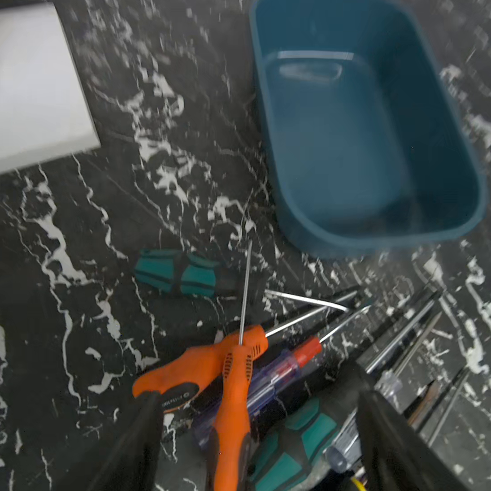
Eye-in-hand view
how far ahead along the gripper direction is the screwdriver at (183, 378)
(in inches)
The screwdriver at (183, 378) is 2.7 inches ahead.
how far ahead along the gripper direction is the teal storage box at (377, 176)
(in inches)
The teal storage box at (377, 176) is 9.0 inches ahead.
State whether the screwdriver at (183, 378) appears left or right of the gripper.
Easy: left.
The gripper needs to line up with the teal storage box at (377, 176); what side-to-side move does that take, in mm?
114 millimetres to the right or so.
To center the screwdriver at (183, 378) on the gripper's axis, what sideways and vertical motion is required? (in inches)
The alignment correction needed for the screwdriver at (183, 378) in the gripper frame is 2.0 inches to the left and 2.8 inches down.
